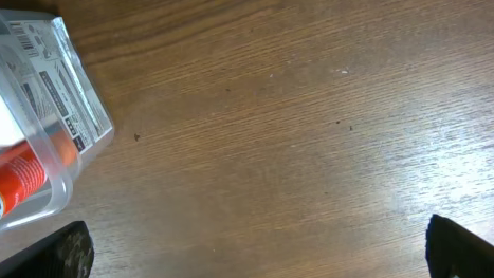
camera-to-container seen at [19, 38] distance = 20.2 cm.
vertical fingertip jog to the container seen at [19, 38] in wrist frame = Up: 2.9 cm.
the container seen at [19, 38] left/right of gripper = Left.
